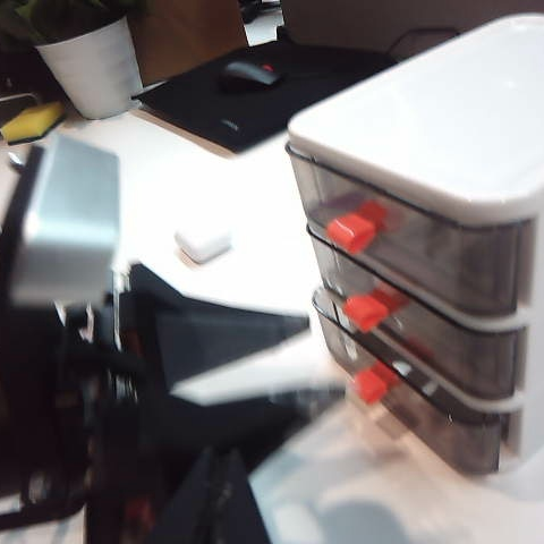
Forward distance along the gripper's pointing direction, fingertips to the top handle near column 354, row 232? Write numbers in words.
one hundred twenty-eight millimetres
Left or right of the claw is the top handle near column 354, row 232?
right
